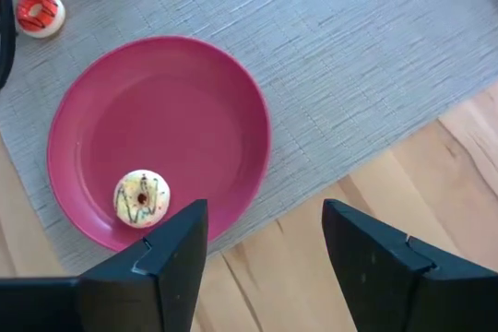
To come at the small white donut at pixel 141,197 from its side facing away from the gripper, should you approach it from its right or left, in the camera's view?
[A] left
[B] right
A
Which way, right or left, would the small white donut at pixel 141,197 travel in the picture if someone kicked it straight at the red donut at pixel 40,14?
[A] left
[B] right
A
Starting at the middle of the photo, does the path to the red donut at pixel 40,14 head away from or towards the right border?
[A] towards
[B] away from
B
